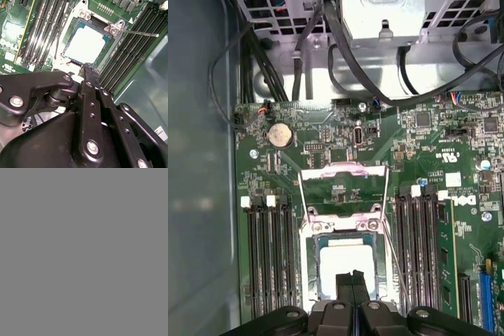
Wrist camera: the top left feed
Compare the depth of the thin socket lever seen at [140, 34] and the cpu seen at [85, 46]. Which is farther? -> The cpu
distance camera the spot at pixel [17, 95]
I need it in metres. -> 0.071 m
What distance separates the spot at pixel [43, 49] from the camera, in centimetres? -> 21.5 cm
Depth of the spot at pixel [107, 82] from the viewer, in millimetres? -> 248 mm
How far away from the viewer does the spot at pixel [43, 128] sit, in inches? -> 2.6 in
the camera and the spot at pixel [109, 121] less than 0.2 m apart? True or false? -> True
